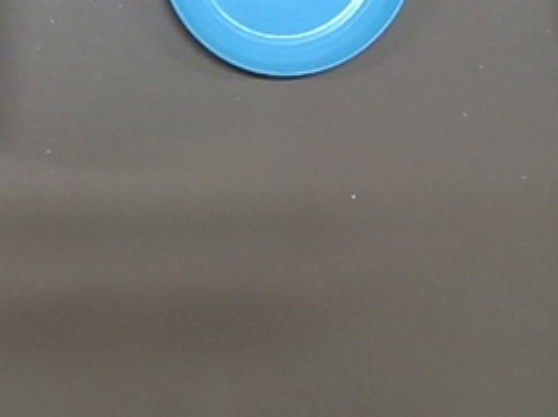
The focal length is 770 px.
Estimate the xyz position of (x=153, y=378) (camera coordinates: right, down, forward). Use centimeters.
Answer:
(-11.0, 14.8, 67.4)

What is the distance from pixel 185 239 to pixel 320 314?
0.14 m

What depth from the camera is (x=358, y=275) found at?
685 mm

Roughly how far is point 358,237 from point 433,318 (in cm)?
10.4

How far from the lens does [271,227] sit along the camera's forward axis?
2.162 ft

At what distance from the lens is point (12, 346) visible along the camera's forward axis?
25.32 inches

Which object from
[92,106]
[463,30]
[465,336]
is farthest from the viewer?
[465,336]

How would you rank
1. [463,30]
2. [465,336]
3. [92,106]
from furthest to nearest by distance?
[465,336] > [463,30] > [92,106]

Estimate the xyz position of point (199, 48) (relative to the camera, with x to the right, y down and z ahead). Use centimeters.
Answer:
(-6.4, -12.8, 60.9)

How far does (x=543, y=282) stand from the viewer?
0.72 meters

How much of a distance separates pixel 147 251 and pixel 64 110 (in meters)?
0.14

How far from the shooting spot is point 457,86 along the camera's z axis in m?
0.66

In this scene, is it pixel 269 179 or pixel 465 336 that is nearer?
pixel 269 179

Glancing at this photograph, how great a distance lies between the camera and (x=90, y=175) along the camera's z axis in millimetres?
618

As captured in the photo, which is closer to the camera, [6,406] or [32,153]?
[32,153]

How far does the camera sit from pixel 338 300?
68.8cm

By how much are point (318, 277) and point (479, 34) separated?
9.51 inches

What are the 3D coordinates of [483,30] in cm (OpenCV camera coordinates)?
(16.5, -14.6, 65.0)

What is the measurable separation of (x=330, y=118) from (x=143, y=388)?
0.930ft

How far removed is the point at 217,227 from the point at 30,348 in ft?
0.63

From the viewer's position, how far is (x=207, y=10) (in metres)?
0.59

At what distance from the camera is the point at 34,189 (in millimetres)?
612

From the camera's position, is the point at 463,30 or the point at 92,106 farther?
the point at 463,30
